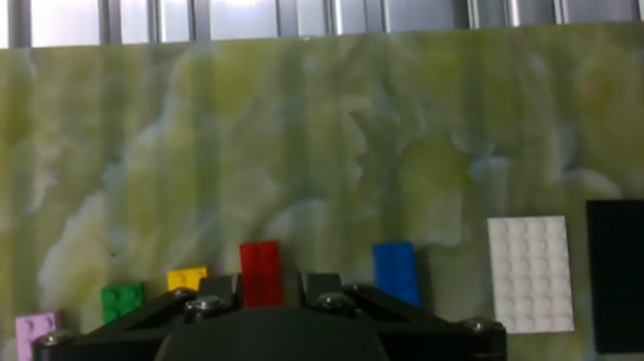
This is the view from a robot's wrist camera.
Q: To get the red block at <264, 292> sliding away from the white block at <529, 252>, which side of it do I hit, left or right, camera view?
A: right
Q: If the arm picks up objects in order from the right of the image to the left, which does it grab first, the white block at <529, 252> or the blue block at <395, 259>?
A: the white block
